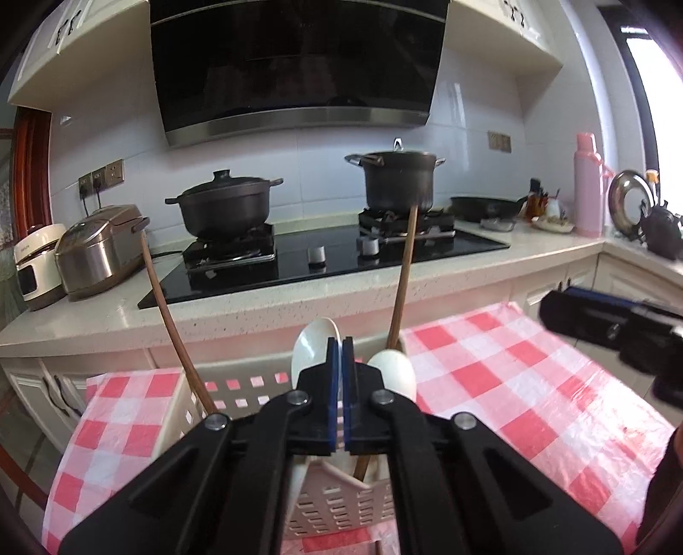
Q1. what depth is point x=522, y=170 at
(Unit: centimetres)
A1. 107.7 centimetres

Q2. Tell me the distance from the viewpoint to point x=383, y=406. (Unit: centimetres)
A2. 7.6 centimetres

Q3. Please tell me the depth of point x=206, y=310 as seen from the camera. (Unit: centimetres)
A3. 35.3 centimetres

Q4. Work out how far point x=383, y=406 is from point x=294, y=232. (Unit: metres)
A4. 0.812 metres

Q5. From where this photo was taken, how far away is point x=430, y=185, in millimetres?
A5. 627 millimetres

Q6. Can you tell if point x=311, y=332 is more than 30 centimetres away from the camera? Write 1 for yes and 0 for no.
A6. 0

